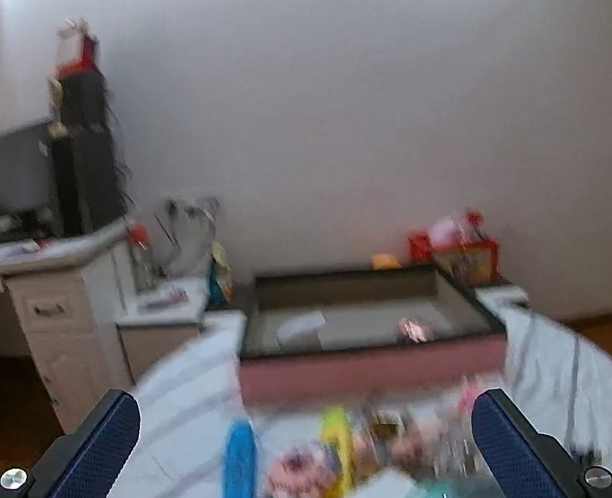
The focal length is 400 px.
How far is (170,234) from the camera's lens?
153.0cm

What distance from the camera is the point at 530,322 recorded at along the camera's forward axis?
47.9 centimetres

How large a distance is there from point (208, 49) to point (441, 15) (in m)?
0.94

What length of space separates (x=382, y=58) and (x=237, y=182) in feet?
2.46

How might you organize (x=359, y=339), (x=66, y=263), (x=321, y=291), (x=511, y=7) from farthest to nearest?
(x=511, y=7)
(x=66, y=263)
(x=321, y=291)
(x=359, y=339)

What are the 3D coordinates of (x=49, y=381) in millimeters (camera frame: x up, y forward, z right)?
(-434, 1103, -870)

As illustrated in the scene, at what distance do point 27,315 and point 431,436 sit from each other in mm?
1250

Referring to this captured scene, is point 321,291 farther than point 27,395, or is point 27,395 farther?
point 27,395

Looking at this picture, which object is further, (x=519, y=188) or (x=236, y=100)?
(x=519, y=188)

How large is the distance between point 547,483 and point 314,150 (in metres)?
1.50

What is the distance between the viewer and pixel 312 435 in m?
0.32

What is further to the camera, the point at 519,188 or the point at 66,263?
the point at 519,188

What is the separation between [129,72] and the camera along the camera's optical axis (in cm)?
137.7

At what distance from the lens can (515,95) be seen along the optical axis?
1.48 metres

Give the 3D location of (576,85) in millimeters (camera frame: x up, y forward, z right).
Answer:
(797, 1466, 1272)

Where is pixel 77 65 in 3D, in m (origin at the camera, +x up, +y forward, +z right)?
(0.648, 1.121, -0.781)

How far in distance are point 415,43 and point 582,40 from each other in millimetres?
929

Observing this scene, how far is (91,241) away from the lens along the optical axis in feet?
3.73

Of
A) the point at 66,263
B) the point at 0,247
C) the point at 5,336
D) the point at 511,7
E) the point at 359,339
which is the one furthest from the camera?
the point at 5,336

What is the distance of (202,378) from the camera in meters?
0.41

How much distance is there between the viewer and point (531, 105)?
148.7cm

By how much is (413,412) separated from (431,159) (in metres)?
1.36

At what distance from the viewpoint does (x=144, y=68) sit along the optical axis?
1.38m
